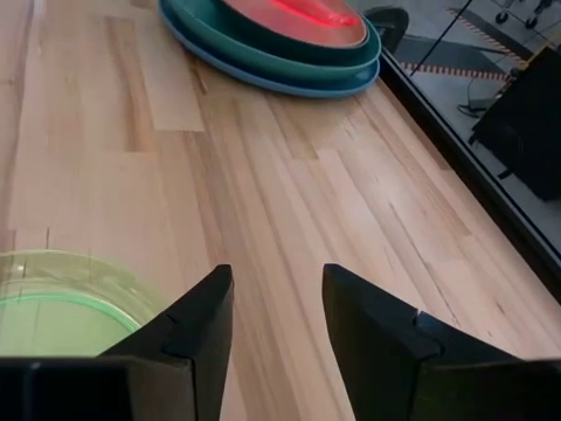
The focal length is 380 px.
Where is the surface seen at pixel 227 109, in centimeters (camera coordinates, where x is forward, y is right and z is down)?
(33.9, -4.9, -9.1)

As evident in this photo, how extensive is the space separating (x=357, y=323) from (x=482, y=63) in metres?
3.725

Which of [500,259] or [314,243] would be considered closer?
[314,243]

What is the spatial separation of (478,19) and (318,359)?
15.746 feet

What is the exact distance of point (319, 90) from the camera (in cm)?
38.0

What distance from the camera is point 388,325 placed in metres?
0.071

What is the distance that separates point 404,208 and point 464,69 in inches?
123.77

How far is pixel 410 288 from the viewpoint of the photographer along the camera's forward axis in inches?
10.91

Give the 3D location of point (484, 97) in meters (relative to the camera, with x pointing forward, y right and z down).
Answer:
(2.753, 1.413, -0.786)

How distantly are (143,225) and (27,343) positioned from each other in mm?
90

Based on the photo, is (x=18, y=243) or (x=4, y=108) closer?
(x=18, y=243)

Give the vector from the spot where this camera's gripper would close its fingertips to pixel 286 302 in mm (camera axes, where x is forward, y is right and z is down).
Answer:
(124, 2, 37)

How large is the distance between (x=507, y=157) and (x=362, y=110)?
6.692ft

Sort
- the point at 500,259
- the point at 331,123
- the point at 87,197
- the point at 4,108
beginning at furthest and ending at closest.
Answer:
the point at 331,123 → the point at 500,259 → the point at 4,108 → the point at 87,197

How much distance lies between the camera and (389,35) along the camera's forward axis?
0.563 m

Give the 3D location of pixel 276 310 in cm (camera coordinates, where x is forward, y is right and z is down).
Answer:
(22.7, -0.3, 6.0)

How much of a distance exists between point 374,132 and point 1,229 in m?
0.334

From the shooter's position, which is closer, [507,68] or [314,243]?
[314,243]

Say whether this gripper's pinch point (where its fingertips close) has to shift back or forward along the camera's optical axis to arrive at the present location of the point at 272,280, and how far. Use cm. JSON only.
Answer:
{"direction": "forward", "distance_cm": 13.1}

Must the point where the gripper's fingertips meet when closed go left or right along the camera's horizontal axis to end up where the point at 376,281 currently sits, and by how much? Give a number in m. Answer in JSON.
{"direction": "right", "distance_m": 0.065}

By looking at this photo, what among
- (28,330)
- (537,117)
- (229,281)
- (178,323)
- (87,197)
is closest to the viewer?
(178,323)

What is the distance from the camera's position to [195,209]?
0.834 feet

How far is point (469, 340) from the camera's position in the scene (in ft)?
0.218

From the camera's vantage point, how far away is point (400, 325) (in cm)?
7.1

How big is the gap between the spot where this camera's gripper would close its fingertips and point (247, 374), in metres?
0.111

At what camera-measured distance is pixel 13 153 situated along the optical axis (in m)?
0.231

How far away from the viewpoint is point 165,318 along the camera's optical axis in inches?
2.68
